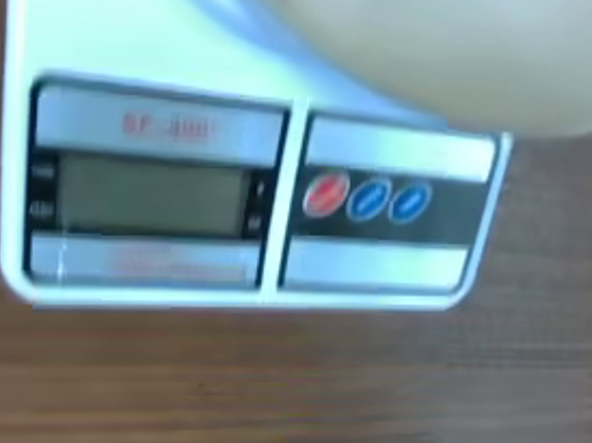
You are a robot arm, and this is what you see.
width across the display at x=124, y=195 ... 0.02 meters
